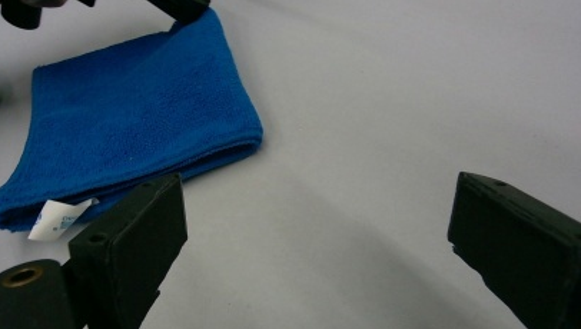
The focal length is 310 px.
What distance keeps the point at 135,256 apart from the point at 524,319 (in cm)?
8.9

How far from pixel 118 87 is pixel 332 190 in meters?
0.176

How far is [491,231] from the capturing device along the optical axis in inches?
3.12

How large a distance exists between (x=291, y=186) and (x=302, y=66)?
3.90 inches

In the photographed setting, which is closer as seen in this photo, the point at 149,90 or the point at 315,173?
the point at 315,173

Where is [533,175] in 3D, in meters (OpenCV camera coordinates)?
(0.113, 0.005, 0.144)

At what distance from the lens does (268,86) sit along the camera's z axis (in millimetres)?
215

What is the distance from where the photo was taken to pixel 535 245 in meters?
0.066

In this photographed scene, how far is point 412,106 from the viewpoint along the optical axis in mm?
181

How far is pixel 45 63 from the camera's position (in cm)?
29.7

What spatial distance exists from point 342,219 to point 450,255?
0.156 ft

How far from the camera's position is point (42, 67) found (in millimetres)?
257

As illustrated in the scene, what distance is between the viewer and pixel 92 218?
6.87 inches

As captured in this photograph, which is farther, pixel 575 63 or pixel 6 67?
pixel 6 67

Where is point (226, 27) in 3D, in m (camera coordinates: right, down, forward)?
(-0.056, -0.120, 0.272)

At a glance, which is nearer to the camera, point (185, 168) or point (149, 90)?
point (185, 168)

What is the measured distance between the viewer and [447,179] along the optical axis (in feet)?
0.495

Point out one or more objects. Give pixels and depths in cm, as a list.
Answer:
- blue cloth (128, 116): 20.2 cm
- white label (57, 216): 16.3 cm
